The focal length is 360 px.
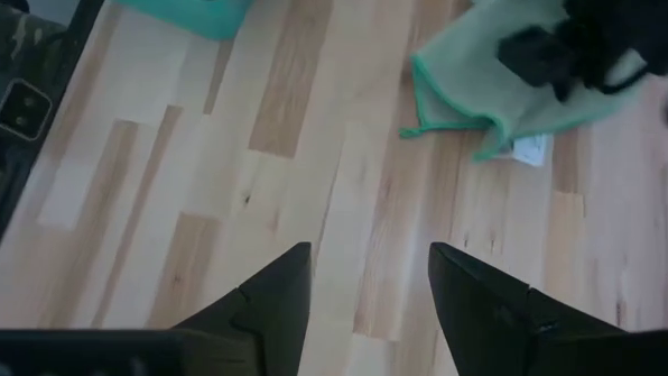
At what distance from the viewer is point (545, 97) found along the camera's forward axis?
36.5 cm

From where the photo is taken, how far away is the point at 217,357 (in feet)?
0.14

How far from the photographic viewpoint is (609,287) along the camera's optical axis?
35.2 cm

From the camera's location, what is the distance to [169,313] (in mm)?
316

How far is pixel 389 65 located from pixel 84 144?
0.31 metres

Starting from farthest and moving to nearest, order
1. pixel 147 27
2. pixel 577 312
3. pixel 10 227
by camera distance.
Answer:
pixel 147 27 > pixel 10 227 > pixel 577 312

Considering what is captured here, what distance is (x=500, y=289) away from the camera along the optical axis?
0.07 m

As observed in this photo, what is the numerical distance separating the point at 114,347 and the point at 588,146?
463 millimetres

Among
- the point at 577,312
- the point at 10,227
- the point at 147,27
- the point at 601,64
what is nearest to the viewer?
the point at 577,312

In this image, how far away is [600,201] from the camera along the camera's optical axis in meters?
0.37

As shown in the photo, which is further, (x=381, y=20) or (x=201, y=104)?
(x=381, y=20)

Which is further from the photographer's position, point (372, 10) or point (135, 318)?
point (372, 10)

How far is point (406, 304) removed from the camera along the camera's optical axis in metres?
0.33

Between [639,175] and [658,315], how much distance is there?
5.63 inches

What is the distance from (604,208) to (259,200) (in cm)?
35.3

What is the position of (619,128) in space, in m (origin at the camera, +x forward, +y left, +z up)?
(0.394, -0.314, 0.065)

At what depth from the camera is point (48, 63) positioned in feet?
1.13

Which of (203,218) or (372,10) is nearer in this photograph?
(203,218)

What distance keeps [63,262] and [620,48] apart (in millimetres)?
497

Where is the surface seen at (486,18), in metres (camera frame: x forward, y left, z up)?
(0.353, -0.149, 0.165)

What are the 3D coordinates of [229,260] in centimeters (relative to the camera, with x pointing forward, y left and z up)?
(33.0, 9.6, -6.7)

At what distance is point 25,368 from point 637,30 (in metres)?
0.37

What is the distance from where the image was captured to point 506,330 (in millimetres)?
66
